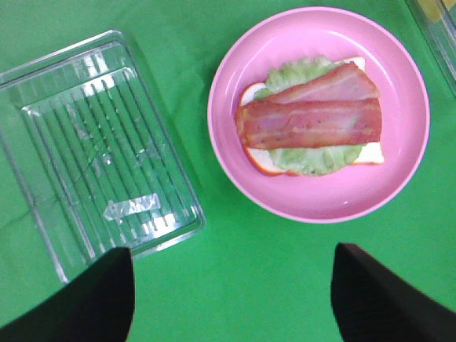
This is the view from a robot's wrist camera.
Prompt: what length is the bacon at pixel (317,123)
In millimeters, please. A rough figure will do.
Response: about 135 mm

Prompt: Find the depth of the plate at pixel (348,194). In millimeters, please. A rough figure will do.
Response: about 386 mm

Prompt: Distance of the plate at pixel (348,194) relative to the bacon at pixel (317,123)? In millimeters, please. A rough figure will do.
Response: about 79 mm

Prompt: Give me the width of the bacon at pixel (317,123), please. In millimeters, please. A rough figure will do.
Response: about 42 mm

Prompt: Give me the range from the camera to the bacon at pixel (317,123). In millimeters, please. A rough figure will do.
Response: about 365 mm

